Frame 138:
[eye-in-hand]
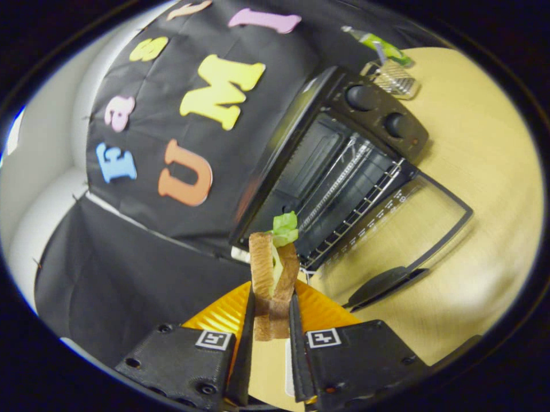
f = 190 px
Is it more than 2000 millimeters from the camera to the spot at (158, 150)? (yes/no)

no

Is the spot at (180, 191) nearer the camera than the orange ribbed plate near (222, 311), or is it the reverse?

orange ribbed plate near (222, 311)

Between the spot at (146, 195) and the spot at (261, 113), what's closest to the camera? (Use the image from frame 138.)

spot at (261, 113)

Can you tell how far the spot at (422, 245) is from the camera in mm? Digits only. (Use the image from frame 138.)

183

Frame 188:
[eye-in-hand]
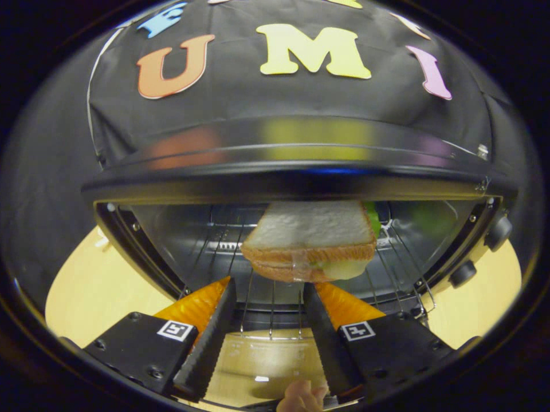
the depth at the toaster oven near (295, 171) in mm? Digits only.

62

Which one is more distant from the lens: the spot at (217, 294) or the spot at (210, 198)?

spot at (217, 294)

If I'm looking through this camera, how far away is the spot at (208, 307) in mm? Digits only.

95

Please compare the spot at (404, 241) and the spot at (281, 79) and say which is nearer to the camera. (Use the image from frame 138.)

spot at (404, 241)

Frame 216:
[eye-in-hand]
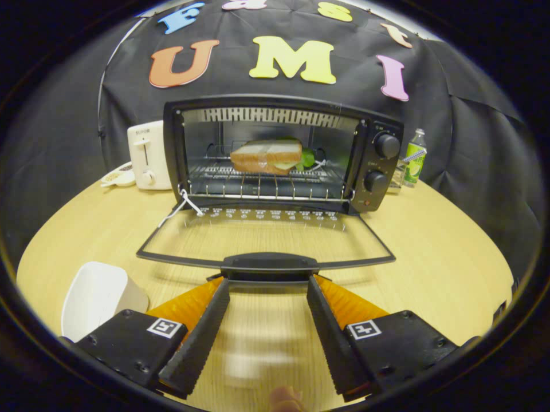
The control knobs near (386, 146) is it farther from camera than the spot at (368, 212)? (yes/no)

no

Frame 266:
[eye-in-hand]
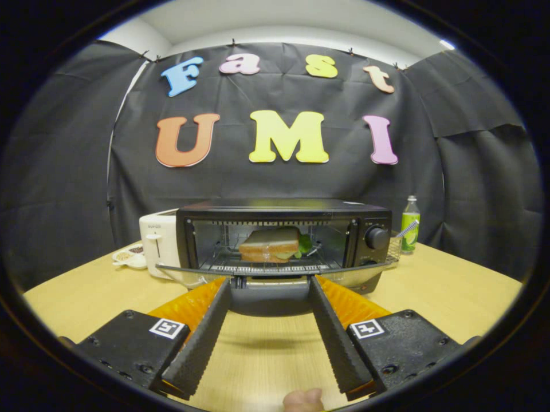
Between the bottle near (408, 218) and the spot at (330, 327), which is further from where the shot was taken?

bottle near (408, 218)

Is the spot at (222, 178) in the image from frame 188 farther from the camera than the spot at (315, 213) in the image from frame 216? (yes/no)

no

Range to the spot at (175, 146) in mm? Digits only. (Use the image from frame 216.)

219

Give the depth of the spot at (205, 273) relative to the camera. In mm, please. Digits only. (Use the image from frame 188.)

194

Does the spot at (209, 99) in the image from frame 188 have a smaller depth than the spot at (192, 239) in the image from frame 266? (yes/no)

no

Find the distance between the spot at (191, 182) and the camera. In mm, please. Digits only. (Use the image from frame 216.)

269

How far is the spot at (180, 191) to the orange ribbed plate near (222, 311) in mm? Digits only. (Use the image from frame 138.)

912

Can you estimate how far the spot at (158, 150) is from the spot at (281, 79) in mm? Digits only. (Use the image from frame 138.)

677

